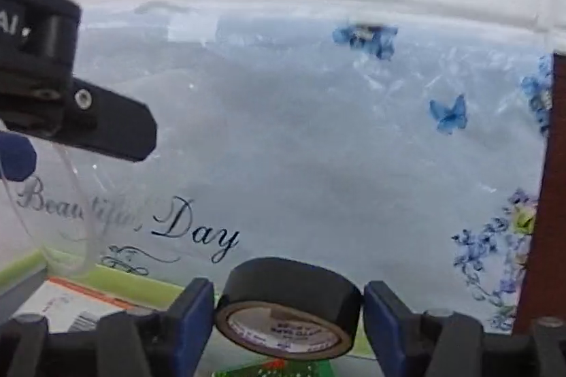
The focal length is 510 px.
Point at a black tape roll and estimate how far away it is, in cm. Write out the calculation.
Position in the image: (279, 308)
Opposite edges: (221, 294), (356, 325)
Size in pixels = √((356 − 221)² + (325 − 294)²) = 139 px
True size ≈ 3.6 cm
Depth = focal length × true size / size in pixels = 510 × 3.6 / 139 = 13.2 cm
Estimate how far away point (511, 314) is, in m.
0.237
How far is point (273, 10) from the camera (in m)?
0.257
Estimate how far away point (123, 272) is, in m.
0.298
